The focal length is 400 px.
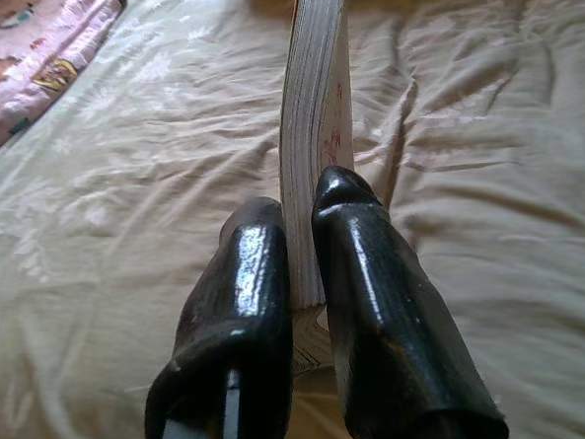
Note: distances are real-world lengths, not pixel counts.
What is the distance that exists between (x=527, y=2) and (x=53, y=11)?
3.392 feet

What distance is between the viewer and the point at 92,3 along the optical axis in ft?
2.83

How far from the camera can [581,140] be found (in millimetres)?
320

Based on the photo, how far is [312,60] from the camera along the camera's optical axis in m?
0.09

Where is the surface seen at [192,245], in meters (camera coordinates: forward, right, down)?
(0.377, -0.096, 0.025)

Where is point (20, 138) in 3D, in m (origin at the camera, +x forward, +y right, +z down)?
(0.632, -0.438, -0.130)

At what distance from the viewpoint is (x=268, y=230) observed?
7.2 cm

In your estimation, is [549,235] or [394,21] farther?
[394,21]

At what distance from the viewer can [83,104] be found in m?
0.65

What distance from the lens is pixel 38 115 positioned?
667 millimetres

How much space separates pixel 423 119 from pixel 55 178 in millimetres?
471

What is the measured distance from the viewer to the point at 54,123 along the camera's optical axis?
2.062 ft

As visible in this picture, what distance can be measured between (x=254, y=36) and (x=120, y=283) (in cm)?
44.2

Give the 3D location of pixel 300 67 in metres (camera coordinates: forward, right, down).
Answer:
(0.093, 0.002, -0.036)

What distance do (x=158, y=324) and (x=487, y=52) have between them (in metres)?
0.44

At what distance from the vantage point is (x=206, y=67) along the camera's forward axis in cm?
60.3

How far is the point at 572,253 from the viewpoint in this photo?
263mm

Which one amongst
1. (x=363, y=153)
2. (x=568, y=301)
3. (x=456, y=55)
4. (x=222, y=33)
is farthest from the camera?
(x=222, y=33)

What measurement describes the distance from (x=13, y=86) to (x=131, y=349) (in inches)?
24.77

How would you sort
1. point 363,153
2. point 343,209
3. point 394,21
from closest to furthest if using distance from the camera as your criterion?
point 343,209 → point 363,153 → point 394,21

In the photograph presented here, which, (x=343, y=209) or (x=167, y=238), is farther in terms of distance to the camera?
(x=167, y=238)

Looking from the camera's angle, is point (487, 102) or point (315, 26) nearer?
point (315, 26)

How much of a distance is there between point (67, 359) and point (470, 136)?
1.336 feet
